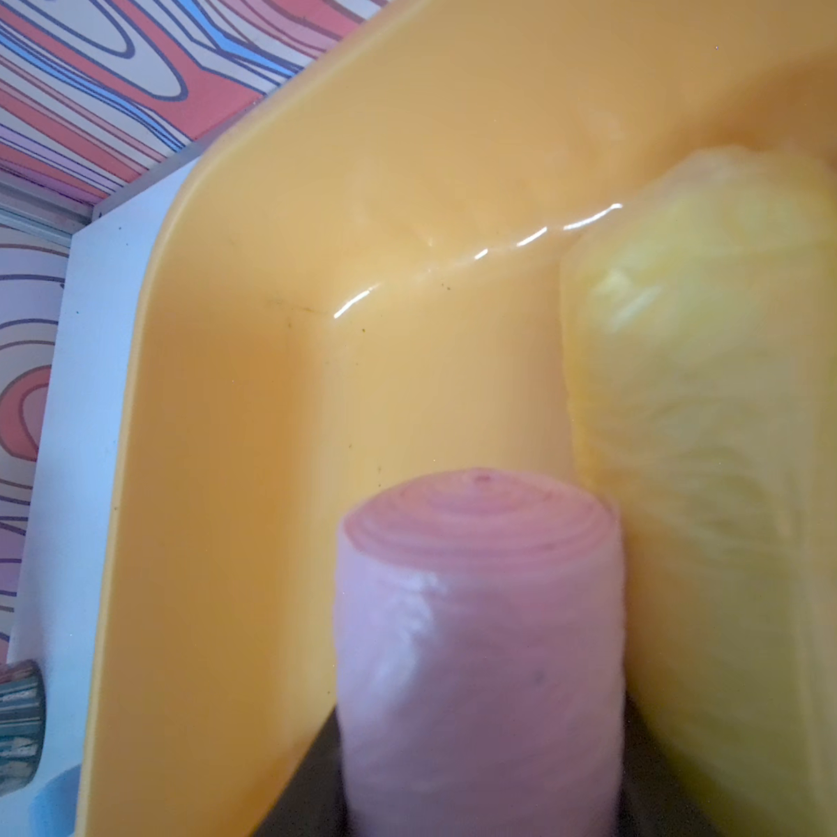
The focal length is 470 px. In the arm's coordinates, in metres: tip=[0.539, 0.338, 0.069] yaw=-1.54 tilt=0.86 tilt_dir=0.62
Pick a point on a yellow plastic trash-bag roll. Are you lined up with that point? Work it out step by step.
Yellow plastic trash-bag roll: pixel (729, 408)
Spot straight below the gripper: (479, 685)
Gap right in the image ~ 0.051 m
Gap up in the image ~ 0.044 m
Image right, in the arm's axes = (cos(yaw), sin(yaw)) = (cos(-1.54), sin(-1.54)) = (0.031, -1.000)
Image up, in the arm's axes = (-sin(yaw), cos(yaw)) = (1.000, 0.031)
Move = gap right * image right + gap up * image up = 0.051 * (0.031, -1.000) + 0.044 * (1.000, 0.031) = (0.046, -0.050) m
New position = tip + move = (0.539, 0.338) + (0.046, -0.050) = (0.585, 0.288) m
Distance to move = sqrt(0.046**2 + (-0.050)**2) = 0.068 m
Lined up (within 0.02 m)? 0.068 >= 0.02, so no
